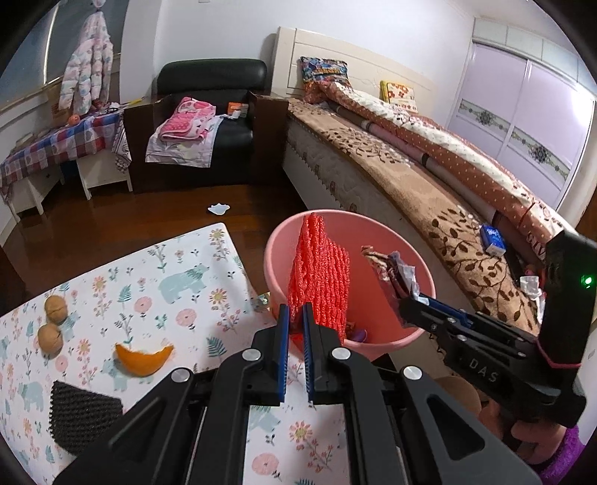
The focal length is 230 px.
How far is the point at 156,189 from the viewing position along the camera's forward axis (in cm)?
114.2

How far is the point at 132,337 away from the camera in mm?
185

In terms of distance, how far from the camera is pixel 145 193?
113.8cm

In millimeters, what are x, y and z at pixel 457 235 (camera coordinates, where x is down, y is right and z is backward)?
(-40, 350, -410)

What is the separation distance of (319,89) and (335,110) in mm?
246

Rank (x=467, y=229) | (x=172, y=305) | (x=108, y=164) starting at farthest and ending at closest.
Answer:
(x=108, y=164) > (x=467, y=229) > (x=172, y=305)

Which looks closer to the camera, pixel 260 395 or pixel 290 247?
pixel 260 395

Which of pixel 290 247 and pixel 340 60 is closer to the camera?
pixel 290 247

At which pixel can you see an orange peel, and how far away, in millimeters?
(143, 360), 153 millimeters

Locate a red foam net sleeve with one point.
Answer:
(319, 276)

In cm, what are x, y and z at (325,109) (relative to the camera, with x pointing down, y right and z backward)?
(-86.2, 17.8, -117.9)

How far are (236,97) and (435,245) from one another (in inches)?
58.76

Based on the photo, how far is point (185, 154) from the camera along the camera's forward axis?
100.4 cm

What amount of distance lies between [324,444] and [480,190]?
2.219 feet

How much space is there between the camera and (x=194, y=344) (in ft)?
0.657

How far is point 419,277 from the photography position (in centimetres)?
28.8

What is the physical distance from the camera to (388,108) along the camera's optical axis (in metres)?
0.850

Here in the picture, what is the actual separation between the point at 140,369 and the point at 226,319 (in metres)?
0.106

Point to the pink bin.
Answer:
(278, 257)

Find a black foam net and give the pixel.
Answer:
[84,414]

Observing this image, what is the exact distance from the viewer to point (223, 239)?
29.4cm
